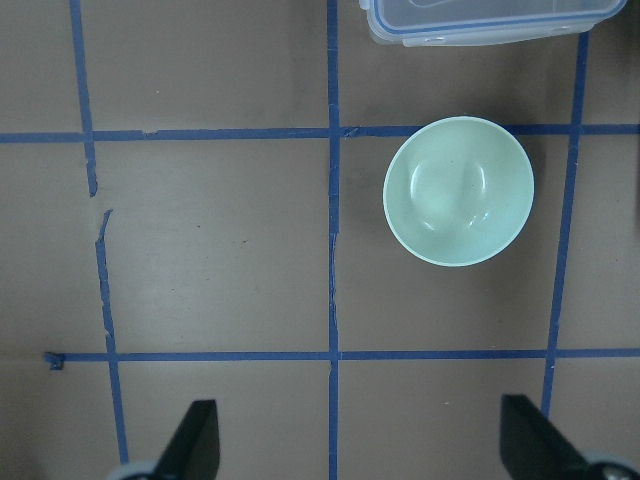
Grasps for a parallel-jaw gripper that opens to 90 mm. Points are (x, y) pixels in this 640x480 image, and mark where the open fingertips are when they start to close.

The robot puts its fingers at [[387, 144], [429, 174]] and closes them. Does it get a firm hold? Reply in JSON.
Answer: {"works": true}

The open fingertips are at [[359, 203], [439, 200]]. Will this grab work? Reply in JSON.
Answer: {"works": true}

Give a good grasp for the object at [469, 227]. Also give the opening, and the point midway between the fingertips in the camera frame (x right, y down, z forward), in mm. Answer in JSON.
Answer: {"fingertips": [[461, 165], [487, 112]], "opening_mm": 53, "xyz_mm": [143, -95, 439]}

